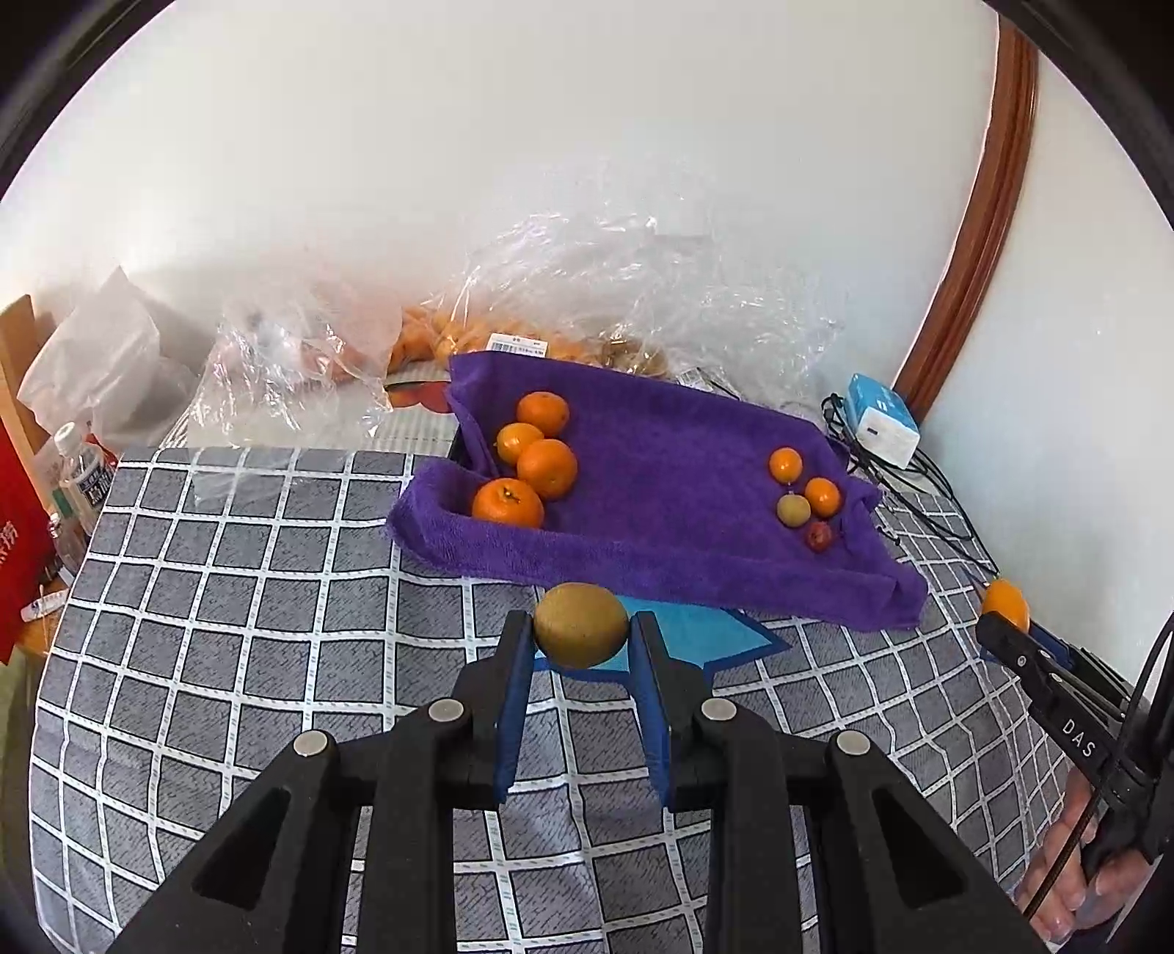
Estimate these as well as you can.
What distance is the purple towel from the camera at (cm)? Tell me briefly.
Seen from the camera, the purple towel lies at a depth of 32.7 centimeters.
